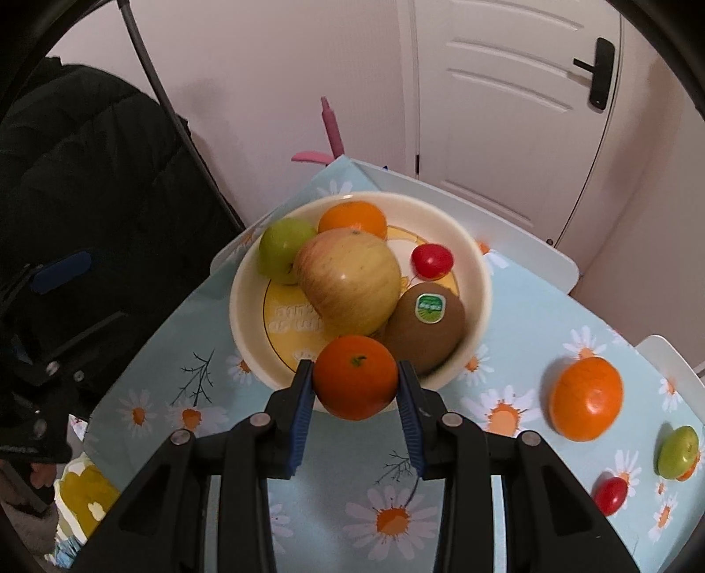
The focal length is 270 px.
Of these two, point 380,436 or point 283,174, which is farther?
point 283,174

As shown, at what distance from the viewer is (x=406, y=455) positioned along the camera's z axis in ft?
0.512

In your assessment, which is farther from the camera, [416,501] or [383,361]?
[416,501]

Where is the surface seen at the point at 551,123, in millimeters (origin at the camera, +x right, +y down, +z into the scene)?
(686, -613, 590)

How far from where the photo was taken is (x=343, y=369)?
0.103 m

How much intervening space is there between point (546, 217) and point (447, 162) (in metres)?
0.507

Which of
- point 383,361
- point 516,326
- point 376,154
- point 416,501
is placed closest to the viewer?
point 383,361

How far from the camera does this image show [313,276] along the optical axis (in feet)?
0.498

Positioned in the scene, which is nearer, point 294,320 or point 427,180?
point 294,320

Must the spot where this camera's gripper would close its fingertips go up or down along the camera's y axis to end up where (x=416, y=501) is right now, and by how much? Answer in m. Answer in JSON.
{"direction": "down", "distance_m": 0.095}

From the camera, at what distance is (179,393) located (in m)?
0.195

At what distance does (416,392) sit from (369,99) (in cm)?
104.1

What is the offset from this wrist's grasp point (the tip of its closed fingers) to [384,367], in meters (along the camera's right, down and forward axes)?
(0.011, -0.010, -0.024)

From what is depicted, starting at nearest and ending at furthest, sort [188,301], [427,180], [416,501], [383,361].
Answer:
[383,361]
[416,501]
[188,301]
[427,180]

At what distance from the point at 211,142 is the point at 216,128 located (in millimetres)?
36

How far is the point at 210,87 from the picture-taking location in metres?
0.408

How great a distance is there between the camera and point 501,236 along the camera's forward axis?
0.215 m

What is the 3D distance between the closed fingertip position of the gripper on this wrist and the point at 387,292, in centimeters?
5.3

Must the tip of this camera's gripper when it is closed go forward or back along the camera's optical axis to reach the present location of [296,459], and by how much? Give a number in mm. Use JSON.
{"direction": "back", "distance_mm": 61}

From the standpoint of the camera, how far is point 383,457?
15.7 centimetres

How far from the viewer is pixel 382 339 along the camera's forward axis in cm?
17.4

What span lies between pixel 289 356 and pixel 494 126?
1082 millimetres

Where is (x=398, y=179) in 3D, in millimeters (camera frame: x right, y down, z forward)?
(46, -124, 256)

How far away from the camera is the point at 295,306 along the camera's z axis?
221mm

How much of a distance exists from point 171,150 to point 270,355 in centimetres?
45.0

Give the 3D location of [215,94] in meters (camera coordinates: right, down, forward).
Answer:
(-0.318, -0.476, 0.430)

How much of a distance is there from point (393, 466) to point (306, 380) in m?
0.104
